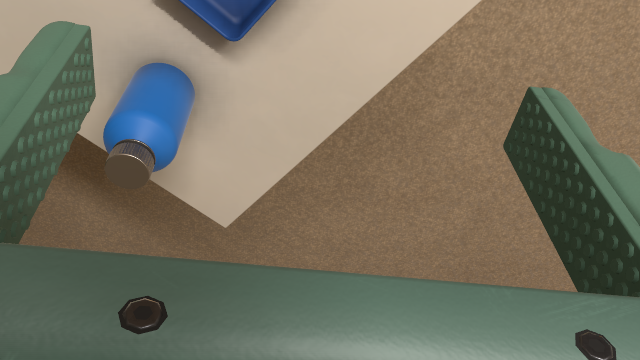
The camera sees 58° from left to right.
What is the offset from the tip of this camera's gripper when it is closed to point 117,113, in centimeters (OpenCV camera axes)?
(-15.9, -2.9, 30.5)

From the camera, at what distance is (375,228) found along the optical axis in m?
1.665

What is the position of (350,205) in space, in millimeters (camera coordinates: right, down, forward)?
(85, 71, 1613)

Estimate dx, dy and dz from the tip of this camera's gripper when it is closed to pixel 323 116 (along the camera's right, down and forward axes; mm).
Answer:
(5, -38, 410)

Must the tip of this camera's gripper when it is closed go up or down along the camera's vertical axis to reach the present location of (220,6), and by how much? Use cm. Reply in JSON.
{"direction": "up", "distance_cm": 12.5}

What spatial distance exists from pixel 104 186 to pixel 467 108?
98.3 cm

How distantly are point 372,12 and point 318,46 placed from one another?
0.056m

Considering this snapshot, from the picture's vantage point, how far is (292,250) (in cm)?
171.7

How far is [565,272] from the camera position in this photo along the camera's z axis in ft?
5.828

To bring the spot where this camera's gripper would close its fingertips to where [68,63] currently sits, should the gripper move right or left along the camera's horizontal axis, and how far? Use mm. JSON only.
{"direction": "left", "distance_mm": 53}

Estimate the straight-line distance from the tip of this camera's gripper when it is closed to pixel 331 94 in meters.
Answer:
0.400

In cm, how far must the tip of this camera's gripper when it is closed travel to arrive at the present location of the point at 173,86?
37.6

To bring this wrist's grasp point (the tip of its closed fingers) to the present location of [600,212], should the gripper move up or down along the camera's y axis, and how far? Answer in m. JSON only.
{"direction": "down", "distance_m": 0.030}

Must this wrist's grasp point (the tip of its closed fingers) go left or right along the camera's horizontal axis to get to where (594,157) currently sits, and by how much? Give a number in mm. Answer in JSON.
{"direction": "right", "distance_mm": 61}

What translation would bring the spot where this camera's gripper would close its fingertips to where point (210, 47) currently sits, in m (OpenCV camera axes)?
(-0.097, -0.096, 0.366)

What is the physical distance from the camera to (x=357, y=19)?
502 mm

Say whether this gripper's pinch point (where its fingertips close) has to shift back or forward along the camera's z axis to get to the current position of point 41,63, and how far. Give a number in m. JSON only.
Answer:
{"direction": "back", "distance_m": 0.032}

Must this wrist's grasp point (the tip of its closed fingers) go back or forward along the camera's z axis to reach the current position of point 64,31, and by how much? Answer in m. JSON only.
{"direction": "back", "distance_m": 0.020}

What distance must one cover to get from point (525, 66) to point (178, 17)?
105.9cm

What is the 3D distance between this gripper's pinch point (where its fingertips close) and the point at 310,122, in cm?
41.5
